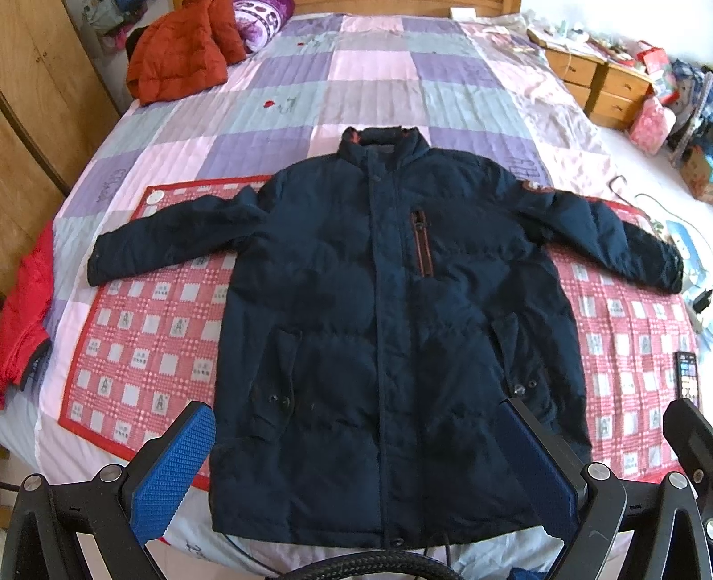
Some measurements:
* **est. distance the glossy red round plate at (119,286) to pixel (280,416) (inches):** No glossy red round plate in view.
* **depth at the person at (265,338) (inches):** Person not found.
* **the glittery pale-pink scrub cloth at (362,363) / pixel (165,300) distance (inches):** No glittery pale-pink scrub cloth visible.
* **depth at the large navy padded jacket at (383,321) (inches):** 18.6
* **point-to-point distance pixel (489,322)–pixel (501,329) (inches):** 1.0
